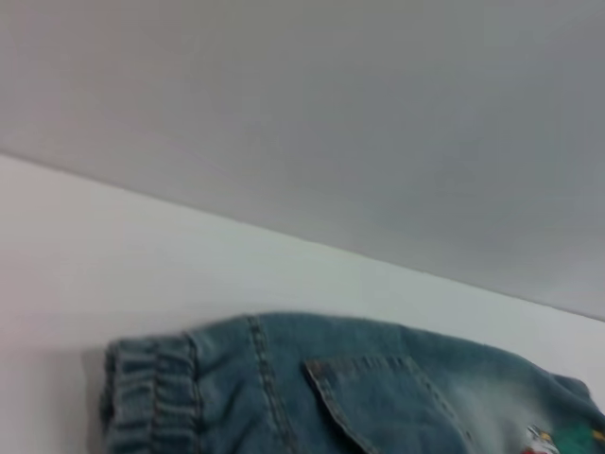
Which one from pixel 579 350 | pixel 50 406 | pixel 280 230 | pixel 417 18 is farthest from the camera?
pixel 579 350

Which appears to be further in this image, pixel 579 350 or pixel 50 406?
pixel 579 350

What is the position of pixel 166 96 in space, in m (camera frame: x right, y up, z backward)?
(-0.068, 0.071, -0.306)

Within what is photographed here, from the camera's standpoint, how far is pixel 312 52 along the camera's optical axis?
311 millimetres

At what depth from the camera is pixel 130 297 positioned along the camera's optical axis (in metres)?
0.31

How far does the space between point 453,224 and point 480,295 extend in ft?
0.44

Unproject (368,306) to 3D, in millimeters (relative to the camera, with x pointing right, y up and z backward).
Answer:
(55, -59, -444)

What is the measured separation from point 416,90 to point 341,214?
0.11m

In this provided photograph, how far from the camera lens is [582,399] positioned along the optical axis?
1.794 ft

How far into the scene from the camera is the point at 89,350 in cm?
27.8

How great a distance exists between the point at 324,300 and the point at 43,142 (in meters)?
0.21

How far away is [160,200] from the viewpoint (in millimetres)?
371

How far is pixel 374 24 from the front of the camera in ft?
1.01

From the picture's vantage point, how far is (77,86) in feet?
0.94

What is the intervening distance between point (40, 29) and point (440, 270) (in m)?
0.40

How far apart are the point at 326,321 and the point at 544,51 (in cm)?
21.9

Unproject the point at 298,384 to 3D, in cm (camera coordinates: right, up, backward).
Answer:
(0.1, -8.9, -33.4)

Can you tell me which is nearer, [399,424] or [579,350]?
[399,424]

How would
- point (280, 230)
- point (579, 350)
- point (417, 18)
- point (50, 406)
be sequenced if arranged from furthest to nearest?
point (579, 350) → point (280, 230) → point (417, 18) → point (50, 406)

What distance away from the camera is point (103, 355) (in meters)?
0.28

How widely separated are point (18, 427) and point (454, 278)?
0.42 m

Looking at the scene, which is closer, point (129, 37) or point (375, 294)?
point (129, 37)

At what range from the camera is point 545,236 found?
560 mm
